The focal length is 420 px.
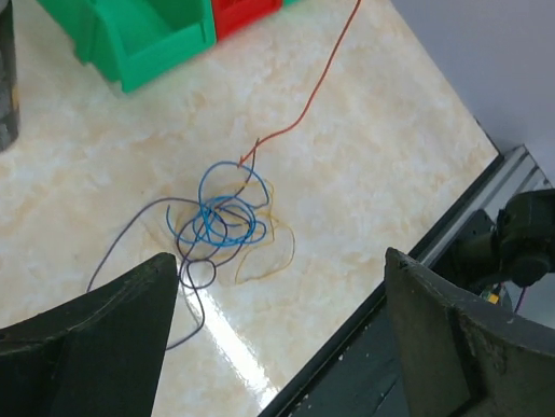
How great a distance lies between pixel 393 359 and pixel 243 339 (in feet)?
0.564

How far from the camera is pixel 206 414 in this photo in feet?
1.118

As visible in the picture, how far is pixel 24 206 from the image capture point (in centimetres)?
32.7

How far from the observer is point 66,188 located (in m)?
0.347

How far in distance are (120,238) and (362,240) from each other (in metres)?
0.263

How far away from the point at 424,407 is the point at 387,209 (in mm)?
424

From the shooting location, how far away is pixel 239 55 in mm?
487

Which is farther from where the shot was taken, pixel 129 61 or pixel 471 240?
pixel 471 240

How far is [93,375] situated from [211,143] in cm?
36.0

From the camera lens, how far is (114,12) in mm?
423

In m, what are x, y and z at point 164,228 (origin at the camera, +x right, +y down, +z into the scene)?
(-0.101, 0.018, 0.375)

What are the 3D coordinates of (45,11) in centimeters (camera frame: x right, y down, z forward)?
(-21.7, -18.5, 38.9)

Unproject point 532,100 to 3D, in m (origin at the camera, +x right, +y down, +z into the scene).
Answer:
(0.416, -0.176, 0.681)

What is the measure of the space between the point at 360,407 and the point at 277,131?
0.979 ft

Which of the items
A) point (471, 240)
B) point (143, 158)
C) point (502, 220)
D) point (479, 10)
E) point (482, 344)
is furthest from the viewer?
point (479, 10)

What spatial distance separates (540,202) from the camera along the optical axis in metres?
0.432

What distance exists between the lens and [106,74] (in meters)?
0.381

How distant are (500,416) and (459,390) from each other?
0.016m

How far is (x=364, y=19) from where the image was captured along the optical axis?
0.631m

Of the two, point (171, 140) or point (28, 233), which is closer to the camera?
point (28, 233)

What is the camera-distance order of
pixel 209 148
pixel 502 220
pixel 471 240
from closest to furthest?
1. pixel 209 148
2. pixel 502 220
3. pixel 471 240

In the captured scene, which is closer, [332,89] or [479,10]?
[332,89]

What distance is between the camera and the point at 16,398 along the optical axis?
0.197ft
